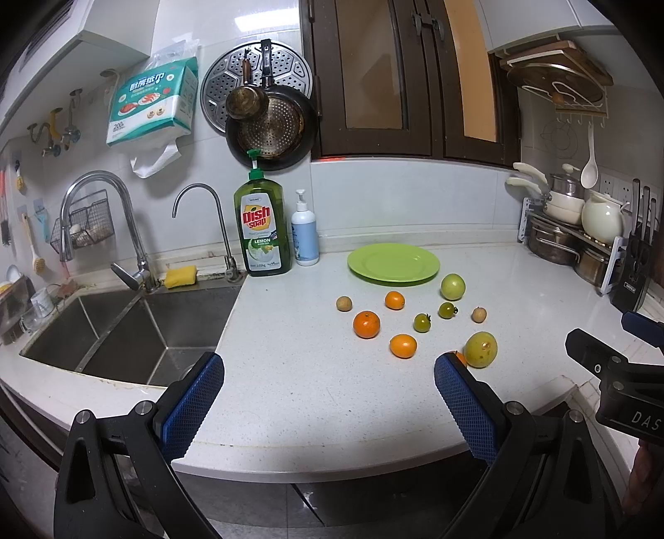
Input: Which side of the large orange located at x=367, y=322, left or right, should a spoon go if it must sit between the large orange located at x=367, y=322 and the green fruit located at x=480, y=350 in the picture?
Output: right
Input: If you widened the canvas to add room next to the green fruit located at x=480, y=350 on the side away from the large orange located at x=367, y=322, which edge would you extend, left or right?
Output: right
